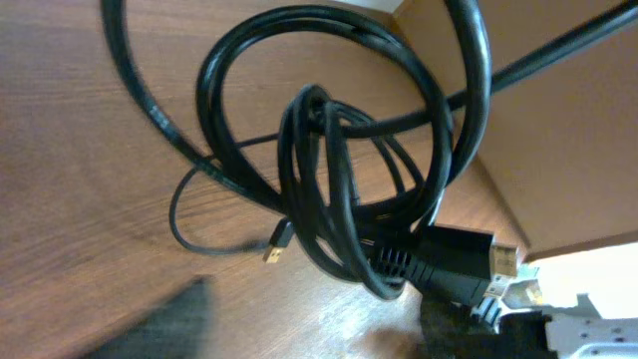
> ok so the point at 109,106 and the point at 579,194, which one is further away from the camera in this shot
point at 579,194
> Give me the direct distance from the point at 579,194 to the point at 612,71. Report lengths in centimeters. Roughly is fine. Digits only.
29
> How far back from the lens is the point at 200,278 in centimeters? Roughly is fine. Digits only.
35
> How far is the point at 48,127 from me, looking through this camera in centimeters? Roughly is fine. Digits only.
33
> Distance from camera to the point at 612,71 minus distance to the point at 133,121: what is it in centimeters? Roughly is fine. Digits only.
31
> i need the depth for the point at 414,327
Report lengths in centimeters. Roughly is fine. Digits only.
51
